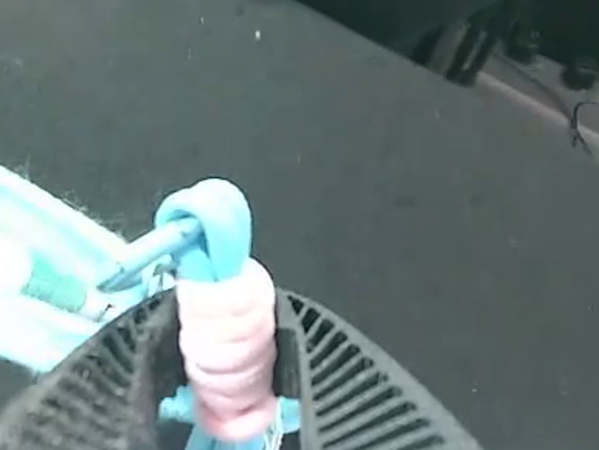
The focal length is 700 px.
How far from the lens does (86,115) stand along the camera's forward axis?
0.410 meters

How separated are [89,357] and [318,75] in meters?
0.380

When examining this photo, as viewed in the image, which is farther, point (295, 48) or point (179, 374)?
point (295, 48)

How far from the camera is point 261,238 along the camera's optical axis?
38.6cm

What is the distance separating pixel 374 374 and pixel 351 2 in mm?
541

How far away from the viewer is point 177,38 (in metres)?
0.461

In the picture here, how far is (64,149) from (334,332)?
31.4 cm

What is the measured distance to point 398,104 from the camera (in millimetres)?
462

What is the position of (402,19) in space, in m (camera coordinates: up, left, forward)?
(0.185, -0.093, 0.628)

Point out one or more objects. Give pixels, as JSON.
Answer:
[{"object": "looped blue cord", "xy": [208, 221]}]

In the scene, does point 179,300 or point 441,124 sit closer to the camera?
point 179,300

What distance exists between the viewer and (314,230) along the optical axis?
1.296ft

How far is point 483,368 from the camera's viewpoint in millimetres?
370

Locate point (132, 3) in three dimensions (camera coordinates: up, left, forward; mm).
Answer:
(152, 115, 472)

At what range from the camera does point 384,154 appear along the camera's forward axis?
43.7 cm

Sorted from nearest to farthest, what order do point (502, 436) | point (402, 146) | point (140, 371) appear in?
point (140, 371) < point (502, 436) < point (402, 146)

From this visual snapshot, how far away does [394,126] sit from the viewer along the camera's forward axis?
0.451 m

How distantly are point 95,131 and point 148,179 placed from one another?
0.153 feet
